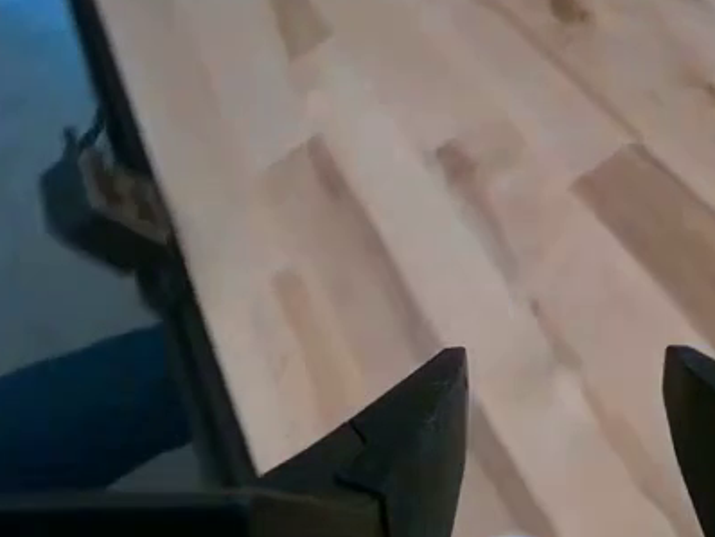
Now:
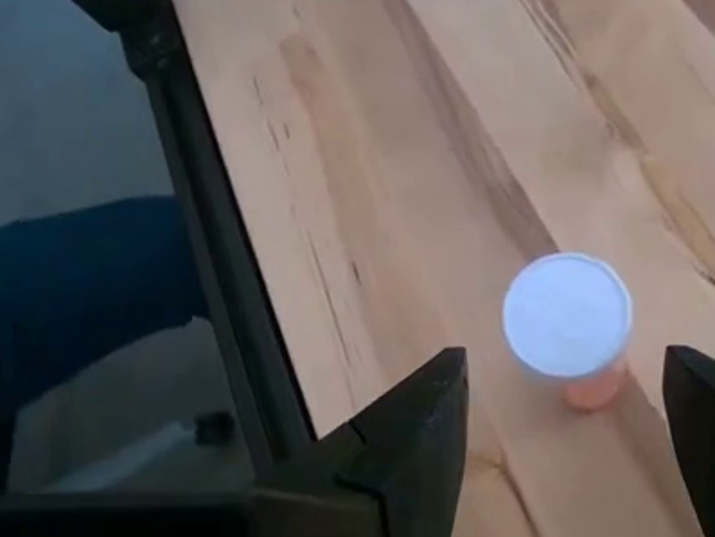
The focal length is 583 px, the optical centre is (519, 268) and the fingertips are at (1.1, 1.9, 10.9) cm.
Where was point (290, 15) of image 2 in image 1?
[279, 251]
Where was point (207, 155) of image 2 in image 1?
[210, 376]
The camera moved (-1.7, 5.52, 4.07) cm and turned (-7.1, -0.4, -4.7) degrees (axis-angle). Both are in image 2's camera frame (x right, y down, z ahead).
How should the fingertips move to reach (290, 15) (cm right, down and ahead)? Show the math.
Same point in image 1: (279, 251)
Lens distortion: small
Corrected for the turn = (279, 251) rotated by (7.1, 0.4, 4.7) degrees = (286, 159)
Parallax in y = 159 - 15 = 144 px
Pixels from centre = 159 - 268 = -109 px
Depth = (focal length * move down - pixels from centre * move ahead) / parallax = (583 * 5.52 - (-109) * 4.07) / 144 = (3218.16 - (-443.63)) / 144 = 3661.79 / 144 = 25.4 cm
Right of the camera ~ -10.1 cm
Down from the camera ~ -11.2 cm
From the fingertips = (right, down, depth) - fingertips = (-10.1, -11.2, 25.4) - (1.1, 1.9, 10.9) = (-11.2, -13.1, 14.5) cm
If I closed now, would that point be between the fingertips? no
